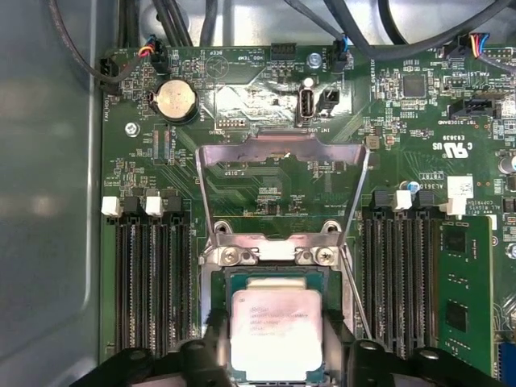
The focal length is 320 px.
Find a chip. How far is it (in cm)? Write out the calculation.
Pixel: (414, 85)
Endpoints: (402, 86), (425, 86)
Span in pixels = 425 - 402 = 23 px
Real span ≈ 1.2 cm
Distance from the camera = focal length × real span / span in pixels = 320 × 1.2 / 23 = 16.7 cm
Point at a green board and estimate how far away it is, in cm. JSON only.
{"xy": [280, 197], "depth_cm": 16.3}
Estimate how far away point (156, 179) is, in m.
0.164
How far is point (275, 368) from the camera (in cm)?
15.2
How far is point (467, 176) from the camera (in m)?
0.162
